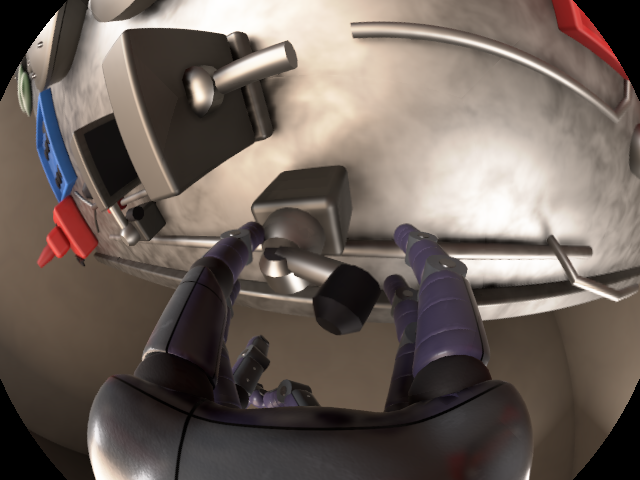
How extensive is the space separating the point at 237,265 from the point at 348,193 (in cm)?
13.7

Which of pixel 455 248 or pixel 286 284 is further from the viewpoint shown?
pixel 455 248

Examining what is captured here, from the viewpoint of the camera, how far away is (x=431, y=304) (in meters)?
0.063

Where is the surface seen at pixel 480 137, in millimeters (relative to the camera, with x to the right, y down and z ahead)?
(154, -98, 143)

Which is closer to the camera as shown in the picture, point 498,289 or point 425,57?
point 425,57

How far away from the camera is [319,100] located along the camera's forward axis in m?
0.165

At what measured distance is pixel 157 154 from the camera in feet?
0.286

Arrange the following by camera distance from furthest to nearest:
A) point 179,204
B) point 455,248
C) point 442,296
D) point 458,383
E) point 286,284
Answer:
point 179,204 > point 455,248 > point 286,284 > point 442,296 > point 458,383

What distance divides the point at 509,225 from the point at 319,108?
261 mm

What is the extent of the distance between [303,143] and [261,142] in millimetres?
48

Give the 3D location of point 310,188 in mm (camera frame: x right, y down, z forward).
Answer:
(-8, -41, 165)

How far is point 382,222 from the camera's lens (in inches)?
9.35

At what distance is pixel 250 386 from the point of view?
112mm

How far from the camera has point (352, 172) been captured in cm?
20.7

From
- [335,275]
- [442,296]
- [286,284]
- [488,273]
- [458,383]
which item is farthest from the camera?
[488,273]

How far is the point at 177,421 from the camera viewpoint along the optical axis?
20mm

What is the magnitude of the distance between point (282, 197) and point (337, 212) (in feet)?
0.149

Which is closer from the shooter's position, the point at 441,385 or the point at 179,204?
the point at 441,385

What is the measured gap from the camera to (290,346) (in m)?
1.695

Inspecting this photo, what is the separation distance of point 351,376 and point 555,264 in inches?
62.42

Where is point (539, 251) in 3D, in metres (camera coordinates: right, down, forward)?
(0.298, 0.016, 0.173)

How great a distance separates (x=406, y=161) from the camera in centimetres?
18.4

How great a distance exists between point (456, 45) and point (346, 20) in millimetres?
97
